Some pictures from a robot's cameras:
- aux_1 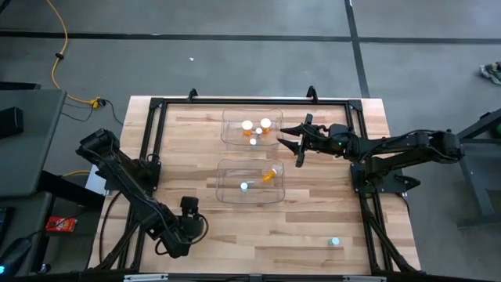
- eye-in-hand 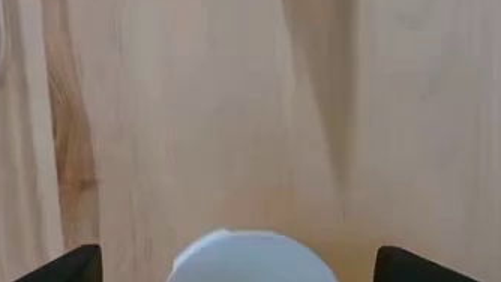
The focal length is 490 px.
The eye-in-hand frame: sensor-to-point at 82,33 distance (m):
0.22
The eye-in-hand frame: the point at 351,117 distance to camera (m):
0.21
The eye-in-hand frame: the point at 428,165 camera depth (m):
0.21
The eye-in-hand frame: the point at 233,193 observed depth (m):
0.21
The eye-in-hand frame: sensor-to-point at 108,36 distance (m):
0.22
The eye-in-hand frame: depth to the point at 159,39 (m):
0.22
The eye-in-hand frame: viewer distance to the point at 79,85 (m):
0.21
